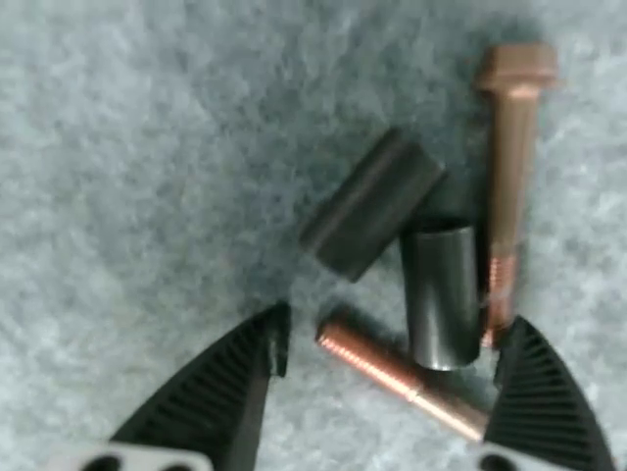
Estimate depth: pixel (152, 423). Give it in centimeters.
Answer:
8.1
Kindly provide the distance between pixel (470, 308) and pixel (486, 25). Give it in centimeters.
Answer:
6.8
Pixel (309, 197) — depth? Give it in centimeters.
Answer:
11.1
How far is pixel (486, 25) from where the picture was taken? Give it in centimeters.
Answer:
10.6
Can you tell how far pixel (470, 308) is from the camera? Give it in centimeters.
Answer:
10.5
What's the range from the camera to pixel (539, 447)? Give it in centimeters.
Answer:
7.8
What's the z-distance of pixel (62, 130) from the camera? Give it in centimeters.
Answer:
10.6
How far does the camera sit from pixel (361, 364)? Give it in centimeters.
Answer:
11.3
